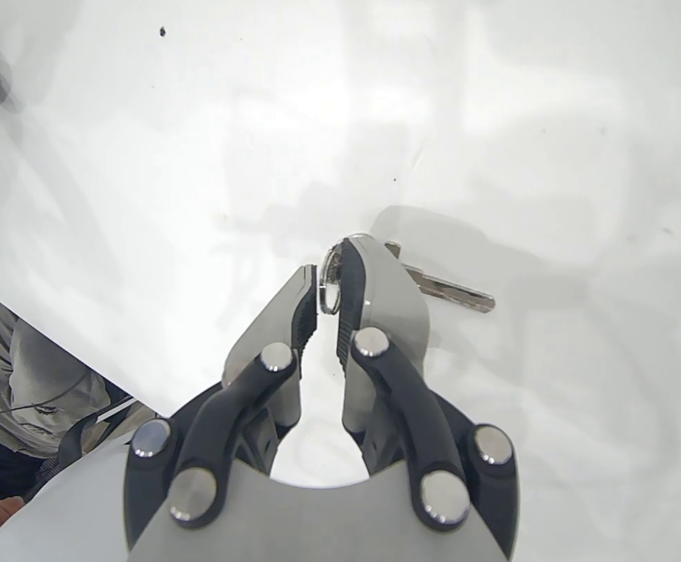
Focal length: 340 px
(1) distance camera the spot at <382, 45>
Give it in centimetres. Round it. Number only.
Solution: 9
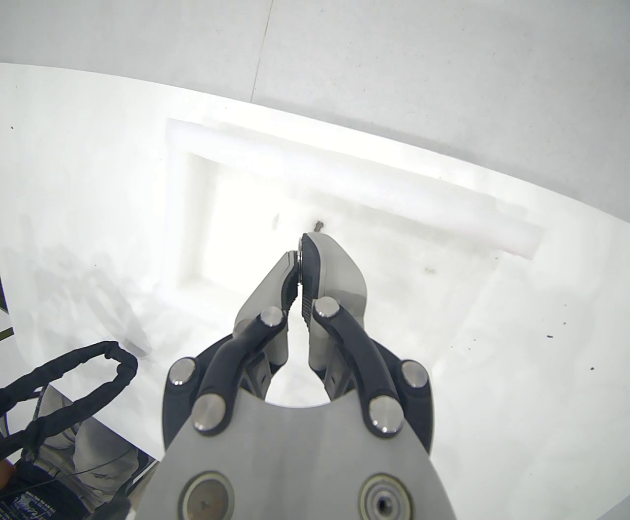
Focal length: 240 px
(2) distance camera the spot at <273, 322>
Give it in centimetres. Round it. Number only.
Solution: 8
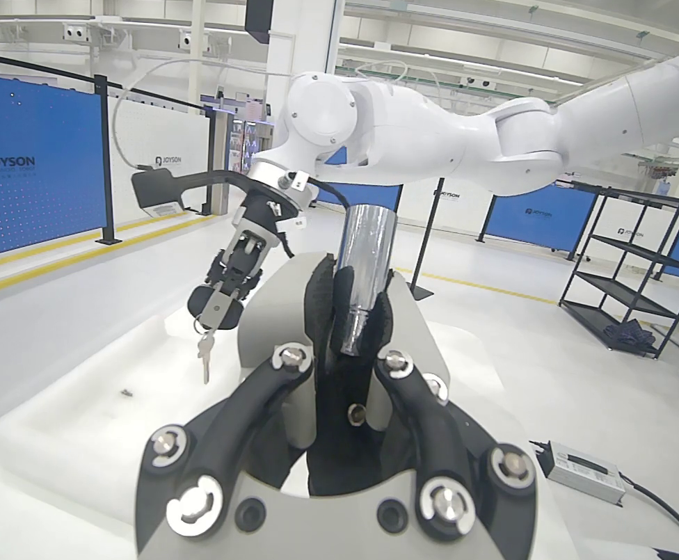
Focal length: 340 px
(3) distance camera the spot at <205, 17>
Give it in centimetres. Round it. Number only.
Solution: 508
